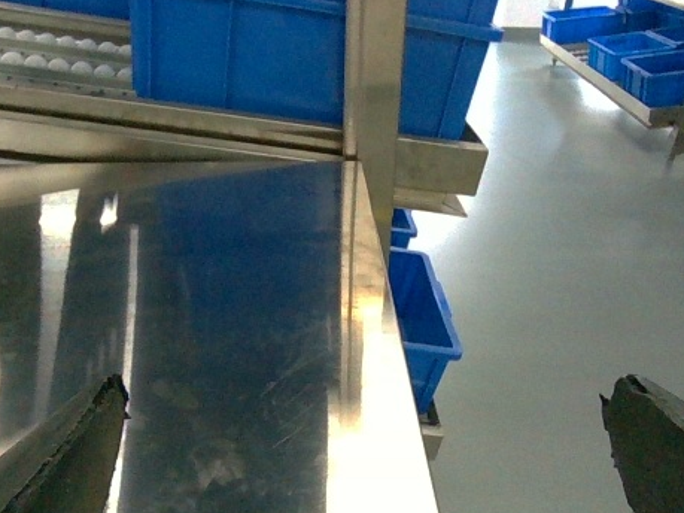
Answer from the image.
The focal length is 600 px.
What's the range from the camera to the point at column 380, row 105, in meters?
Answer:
0.712 m.
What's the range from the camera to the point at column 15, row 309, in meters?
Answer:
0.456 m.
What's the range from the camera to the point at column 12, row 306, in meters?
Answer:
0.460 m.
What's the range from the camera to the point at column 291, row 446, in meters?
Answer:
0.352 m.
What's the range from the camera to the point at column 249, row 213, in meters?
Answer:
0.621 m.
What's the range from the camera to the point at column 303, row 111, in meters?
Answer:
0.812 m.
